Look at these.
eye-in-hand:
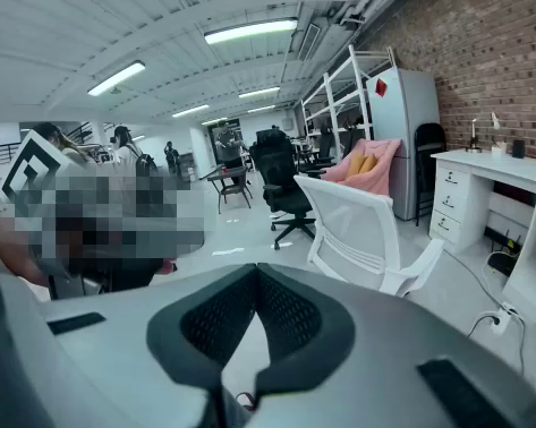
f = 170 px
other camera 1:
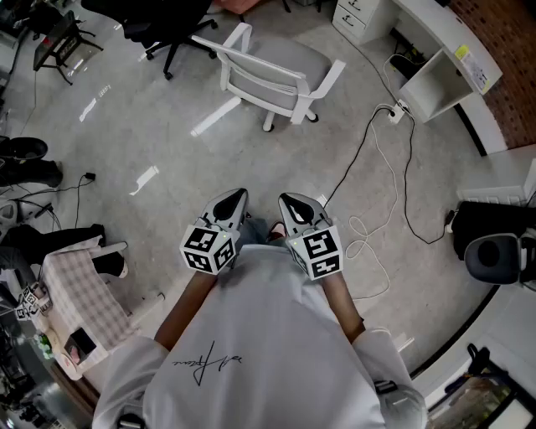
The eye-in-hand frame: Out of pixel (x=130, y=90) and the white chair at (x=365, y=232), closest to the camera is the white chair at (x=365, y=232).
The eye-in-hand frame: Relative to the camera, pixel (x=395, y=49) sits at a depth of 4 feet.
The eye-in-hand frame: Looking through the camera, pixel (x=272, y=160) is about 6 feet away.
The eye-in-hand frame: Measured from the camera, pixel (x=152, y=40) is 4 feet away.
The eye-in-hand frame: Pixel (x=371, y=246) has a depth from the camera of 2 feet.
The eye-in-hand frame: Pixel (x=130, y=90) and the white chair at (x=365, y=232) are 15 feet apart.
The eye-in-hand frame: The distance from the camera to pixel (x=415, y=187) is 5 feet.
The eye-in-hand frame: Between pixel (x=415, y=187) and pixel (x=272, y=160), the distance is 5 feet.
